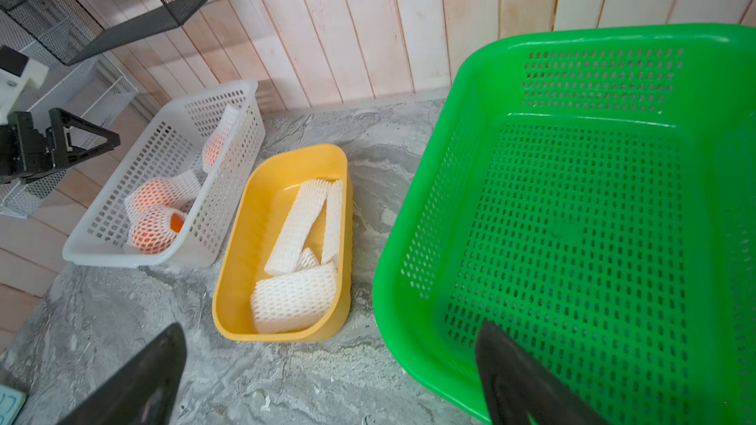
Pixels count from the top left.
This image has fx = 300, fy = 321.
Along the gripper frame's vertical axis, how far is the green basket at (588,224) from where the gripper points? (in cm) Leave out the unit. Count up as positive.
-9.6
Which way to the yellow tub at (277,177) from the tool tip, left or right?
left
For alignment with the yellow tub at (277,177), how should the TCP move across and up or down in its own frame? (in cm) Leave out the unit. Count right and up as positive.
(-9.4, -14.0)
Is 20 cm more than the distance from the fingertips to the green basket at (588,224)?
No.
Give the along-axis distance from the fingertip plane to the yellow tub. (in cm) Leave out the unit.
36.6
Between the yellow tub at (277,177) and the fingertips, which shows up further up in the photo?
The yellow tub at (277,177).
